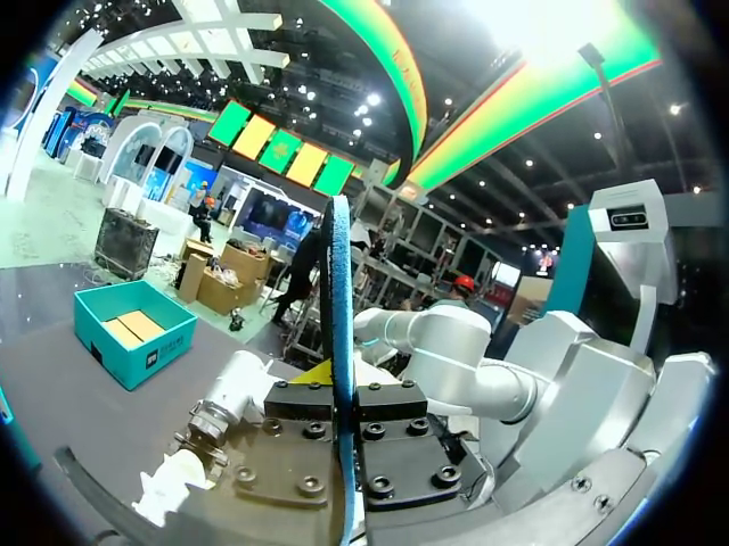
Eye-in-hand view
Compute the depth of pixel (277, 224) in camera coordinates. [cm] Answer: 635.3 centimetres
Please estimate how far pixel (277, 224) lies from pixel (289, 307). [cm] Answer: 362.4 centimetres
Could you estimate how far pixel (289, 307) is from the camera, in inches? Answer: 136.6 inches
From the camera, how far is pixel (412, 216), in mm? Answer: 2418 millimetres
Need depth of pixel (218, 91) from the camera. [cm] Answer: 507.8 centimetres
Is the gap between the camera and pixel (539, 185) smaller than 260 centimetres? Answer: No
